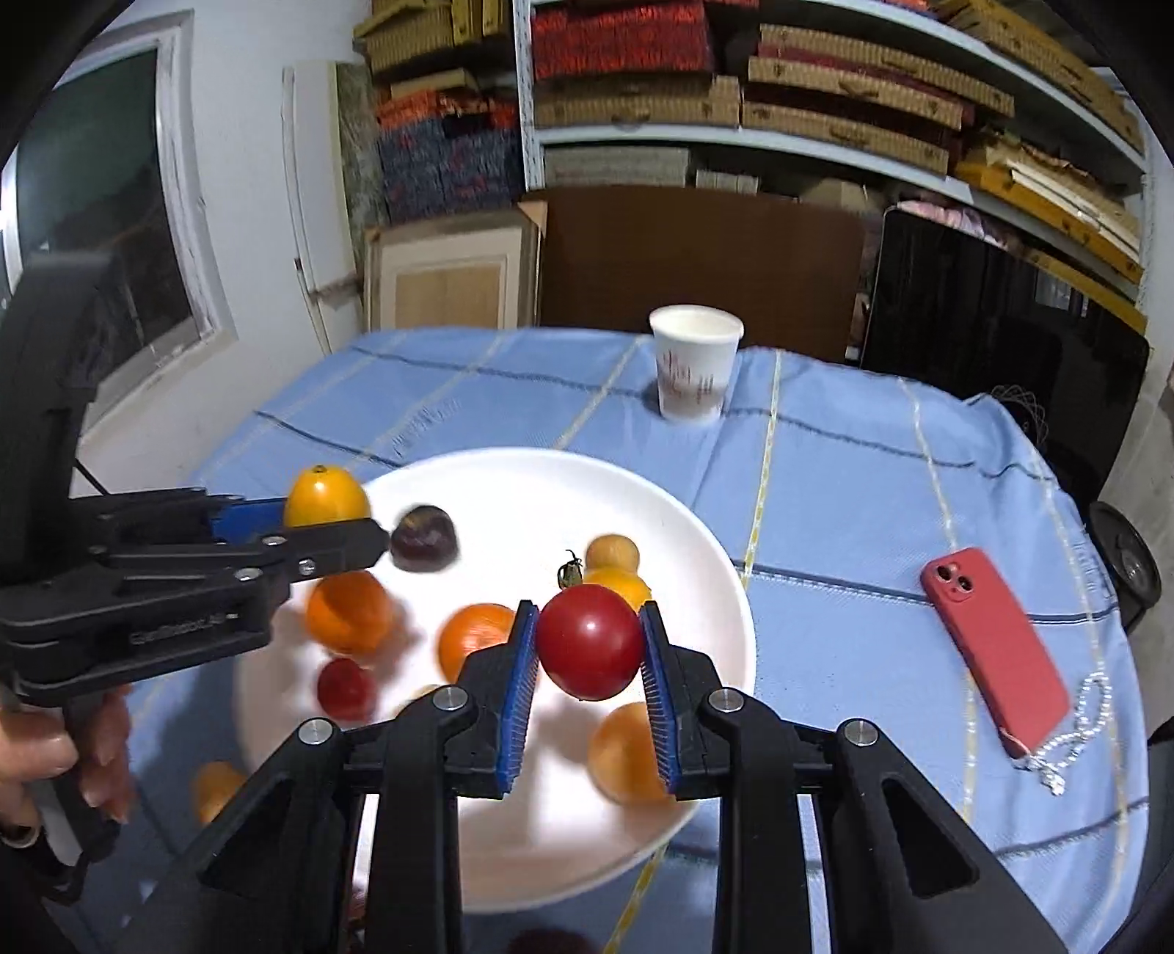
The picture puts the red cherry tomato at (588, 634) at a depth of 106 mm.
Of the white oval plate and the paper cup, nearest the camera position is the white oval plate.
A grasp on the red cherry tomato at (588, 634) requires a jaw opening of about 29 mm.
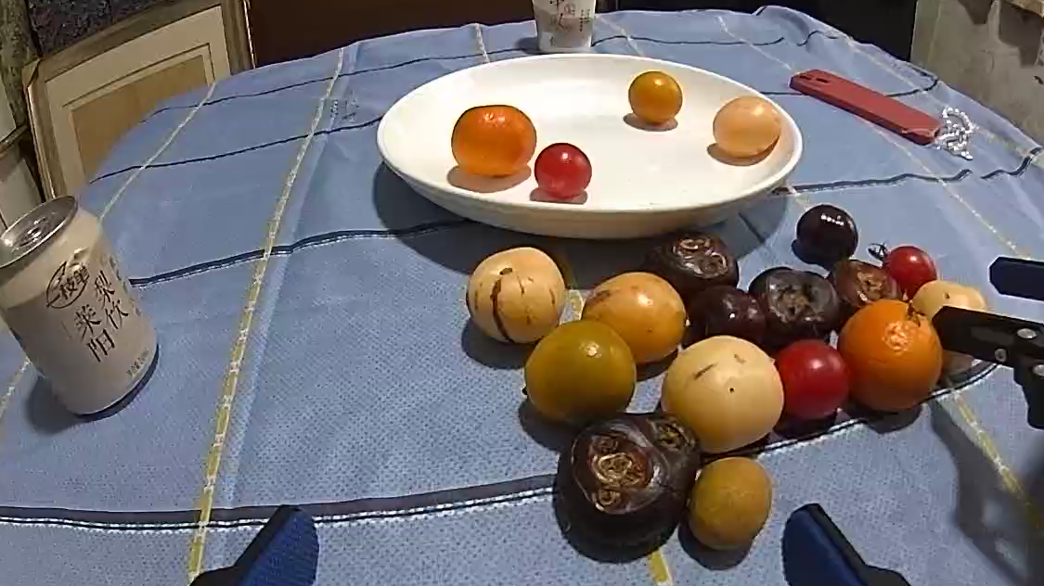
The picture puts the matte silver drink can at a depth of 172 mm.
Of the small tan round fruit at (518, 288) and the small round orange fruit at (492, 137), nearest the camera position is the small tan round fruit.
A grasp on the small tan round fruit at (518, 288) requires a jaw opening of about 38 mm.
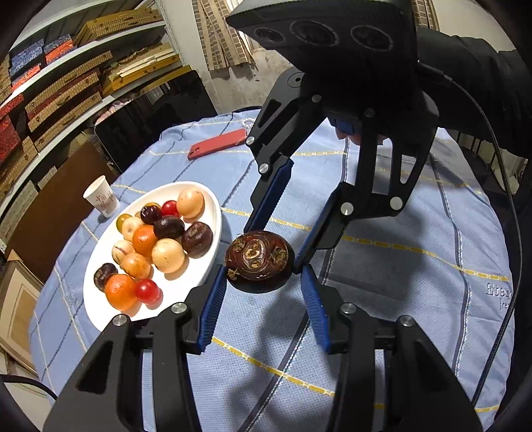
The picture puts the orange at (120, 287) at a depth of 186 mm.
Of the white plate and the dark purple fruit at (259, 258), nearest the camera position is the dark purple fruit.
A grasp on the dark purple fruit at (259, 258) requires a jaw opening of about 40 mm.
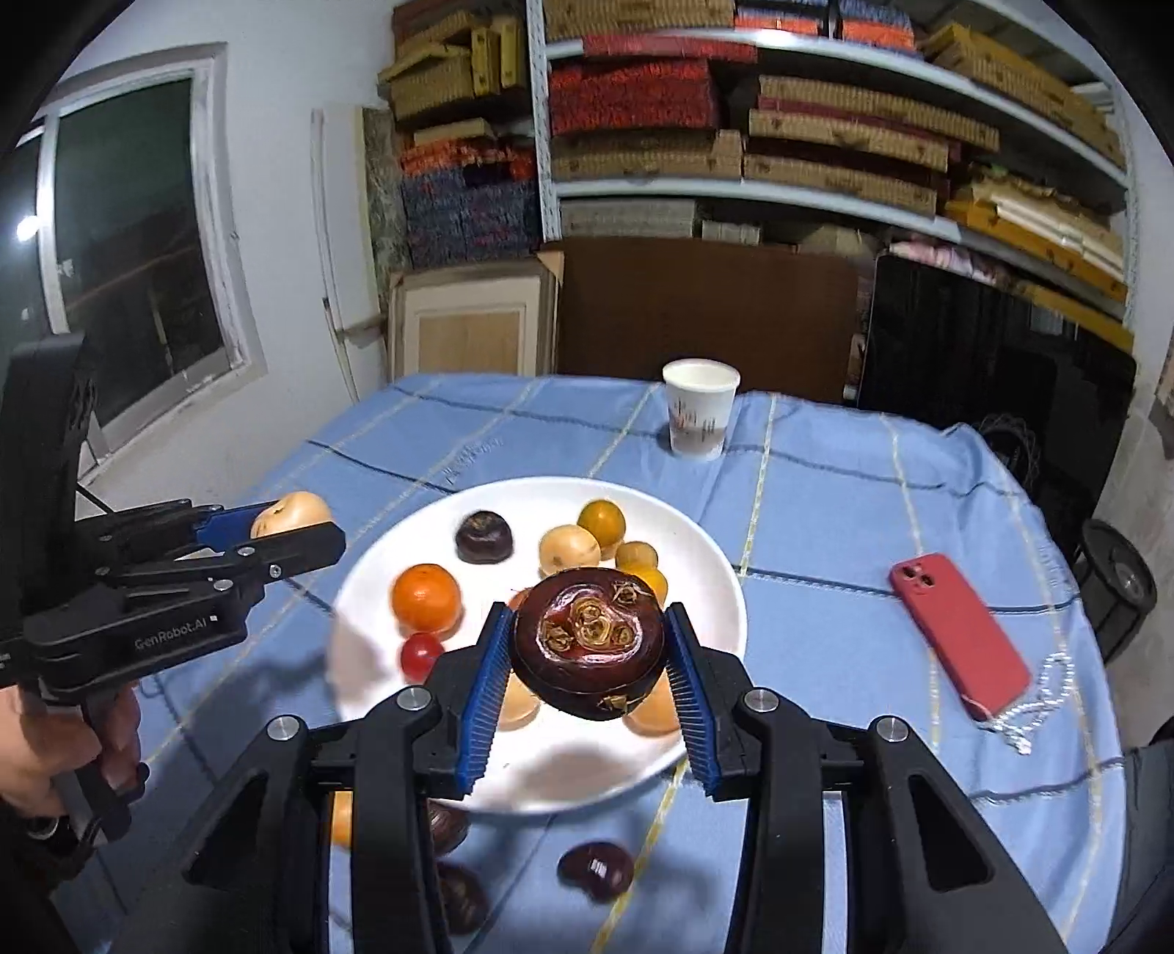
The picture puts the paper cup at a depth of 421 mm.
Of the orange fruit at (425, 594) and the white plate, nearest the camera position is the white plate.
A grasp on the paper cup requires a jaw opening of about 60 mm.
